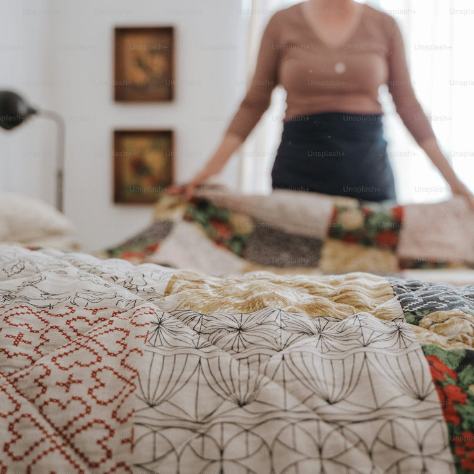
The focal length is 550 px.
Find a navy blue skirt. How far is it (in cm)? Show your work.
Location: (335, 157)
Edges: (278, 150), (389, 163)
Size in the image = sqrt((389 - 278)^2 + (163 - 150)^2) = 112 px
Real size: about 31.8 cm
Depth = focal length * real size / size in the image = 550 * 31.8 / 112 = 156.2 cm
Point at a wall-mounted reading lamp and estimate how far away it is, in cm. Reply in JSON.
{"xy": [18, 114], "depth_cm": 194.2}
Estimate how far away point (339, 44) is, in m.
1.512
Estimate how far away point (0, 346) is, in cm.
60.1
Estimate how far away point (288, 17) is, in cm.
153.7
